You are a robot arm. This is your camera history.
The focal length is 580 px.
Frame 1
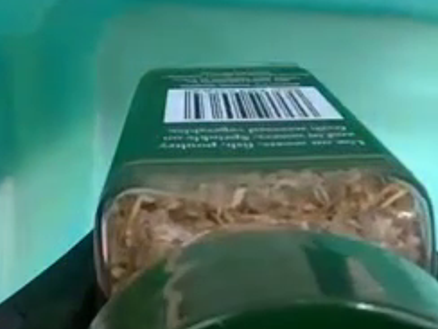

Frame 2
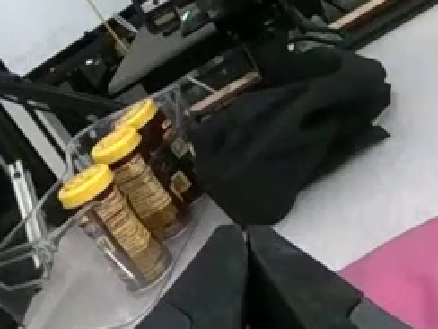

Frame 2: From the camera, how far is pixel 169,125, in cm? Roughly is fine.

59 cm

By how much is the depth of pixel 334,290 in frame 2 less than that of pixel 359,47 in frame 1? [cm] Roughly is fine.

9 cm

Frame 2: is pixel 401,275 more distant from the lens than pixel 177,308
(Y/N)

Y

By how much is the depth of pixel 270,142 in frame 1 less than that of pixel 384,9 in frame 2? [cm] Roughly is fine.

68 cm

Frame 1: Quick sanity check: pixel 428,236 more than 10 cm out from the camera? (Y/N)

N

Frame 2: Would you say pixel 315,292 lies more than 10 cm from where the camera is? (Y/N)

N

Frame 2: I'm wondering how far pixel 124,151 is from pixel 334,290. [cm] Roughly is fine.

46 cm

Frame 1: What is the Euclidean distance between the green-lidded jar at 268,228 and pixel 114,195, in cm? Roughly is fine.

2 cm

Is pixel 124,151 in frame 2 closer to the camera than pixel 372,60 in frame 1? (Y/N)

N

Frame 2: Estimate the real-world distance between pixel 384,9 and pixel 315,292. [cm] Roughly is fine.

75 cm

